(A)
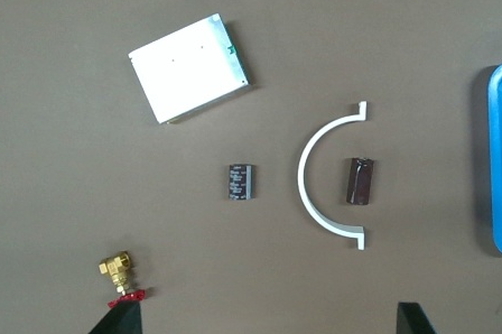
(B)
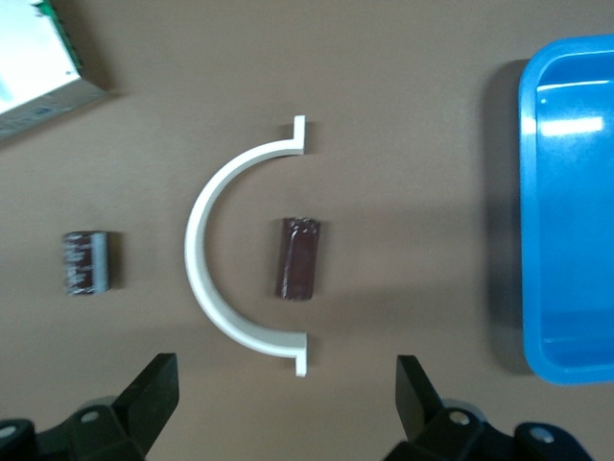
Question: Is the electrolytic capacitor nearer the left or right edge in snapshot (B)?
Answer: left

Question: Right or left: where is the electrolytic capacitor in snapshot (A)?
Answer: right

